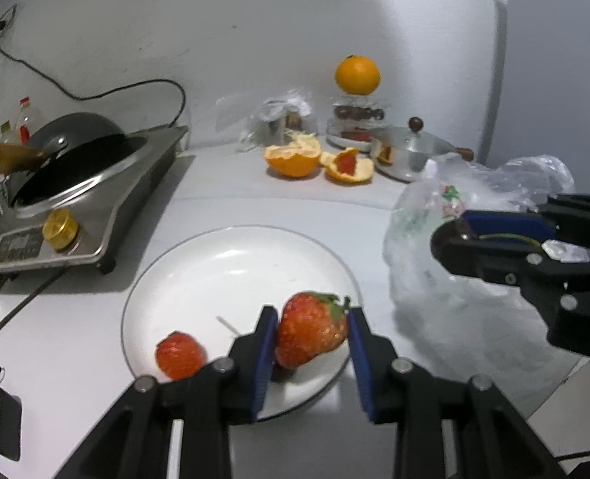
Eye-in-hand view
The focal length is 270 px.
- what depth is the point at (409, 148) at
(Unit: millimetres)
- 404 mm.
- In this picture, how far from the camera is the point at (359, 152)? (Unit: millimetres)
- 548 mm.
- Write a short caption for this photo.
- Robot gripper holding a strawberry
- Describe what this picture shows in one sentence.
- A black gripper holds a strawberry over a white plate on a white surface, with fruit, cookware and a clear plastic bag around it.
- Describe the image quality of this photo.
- The image is a little soft and grainy, but the main objects are easy to make out.
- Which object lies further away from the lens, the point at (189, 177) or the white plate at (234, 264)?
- The point at (189, 177).
